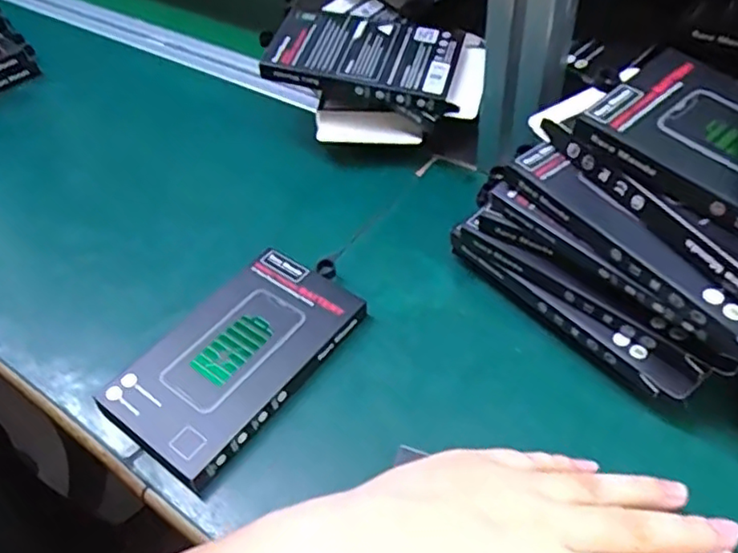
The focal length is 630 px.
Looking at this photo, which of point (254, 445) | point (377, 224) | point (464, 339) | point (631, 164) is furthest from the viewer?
point (377, 224)

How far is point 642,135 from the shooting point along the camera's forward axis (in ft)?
0.911

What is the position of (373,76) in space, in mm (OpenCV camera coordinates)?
(3, -135, 425)

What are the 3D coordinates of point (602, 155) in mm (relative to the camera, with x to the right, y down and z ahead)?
(109, -57, 294)

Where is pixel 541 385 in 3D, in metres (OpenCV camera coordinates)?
(0.091, 0.057, 0.331)

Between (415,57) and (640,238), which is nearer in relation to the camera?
(640,238)

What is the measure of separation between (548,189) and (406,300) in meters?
0.107

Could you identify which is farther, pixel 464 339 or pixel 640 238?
pixel 464 339

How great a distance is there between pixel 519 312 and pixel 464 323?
3.1cm

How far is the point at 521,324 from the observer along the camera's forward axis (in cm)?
35.2

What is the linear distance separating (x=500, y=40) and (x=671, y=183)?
0.497ft

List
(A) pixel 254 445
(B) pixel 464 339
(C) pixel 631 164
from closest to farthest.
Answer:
1. (C) pixel 631 164
2. (A) pixel 254 445
3. (B) pixel 464 339

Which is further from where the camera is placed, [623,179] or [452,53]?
[452,53]

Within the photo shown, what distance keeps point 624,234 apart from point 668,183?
0.028 m

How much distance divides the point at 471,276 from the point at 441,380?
0.236 ft

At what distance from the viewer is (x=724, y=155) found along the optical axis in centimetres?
27.0

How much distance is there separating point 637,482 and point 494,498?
75 millimetres

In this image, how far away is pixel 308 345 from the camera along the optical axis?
334mm

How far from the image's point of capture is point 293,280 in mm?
369

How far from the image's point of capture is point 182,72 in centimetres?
55.7

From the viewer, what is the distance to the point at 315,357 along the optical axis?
33.3cm

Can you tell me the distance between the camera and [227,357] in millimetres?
333

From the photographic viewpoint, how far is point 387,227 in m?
0.412
